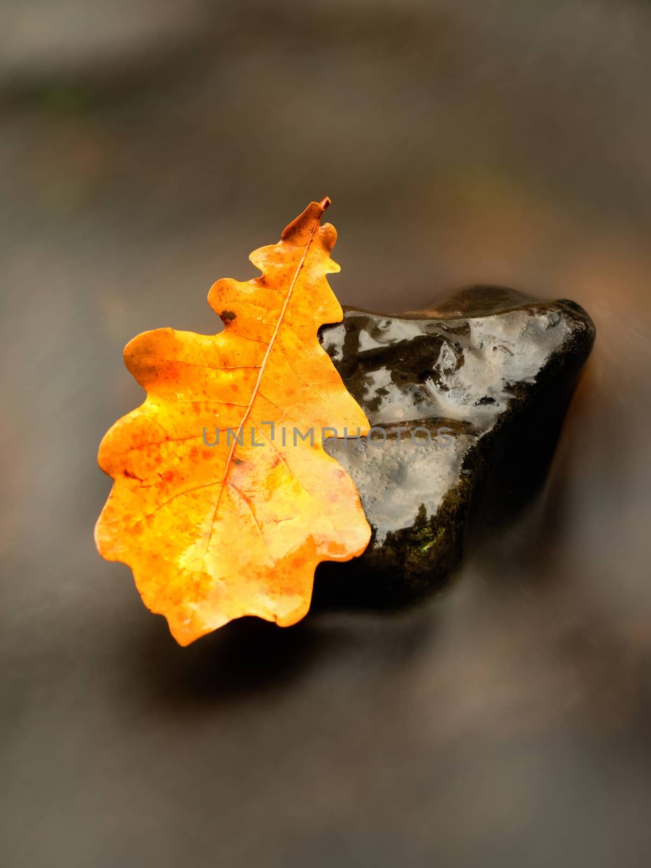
Operator: Pick the farther one: the point at (107,58) or the orange autumn leaf at pixel (255,466). Answer in a sentence.
Robot: Comparing the point at (107,58) with the orange autumn leaf at pixel (255,466), the object at greater depth is the point at (107,58).
Operator: Next, the distance between the wet basalt stone at pixel (447,427) and the orange autumn leaf at pixel (255,466). Answer in a sentence.
Robot: In the real scene, the wet basalt stone at pixel (447,427) and the orange autumn leaf at pixel (255,466) are separated by 0.05 metres, point to point.
Operator: If you measured straight from the point at (107,58) to the point at (535,319) with a ruler, what would you get? Answer in a sentence.
Robot: The distance separating the point at (107,58) and the point at (535,319) is roughly 0.15 metres.
Operator: Let me know the depth of the point at (459,574). Answer in a sentence.
Robot: From the viewpoint of this photo, the point at (459,574) is 0.23 metres away.
Operator: From where this photo was taken, how far away is the wet basalt stone at pixel (447,427)? Answer in a sentence.
Robot: From the lens, the wet basalt stone at pixel (447,427) is about 0.22 metres away.
Operator: The point at (535,319) is less than 0.12 metres from camera, true? Reply YES or NO.
Robot: NO.
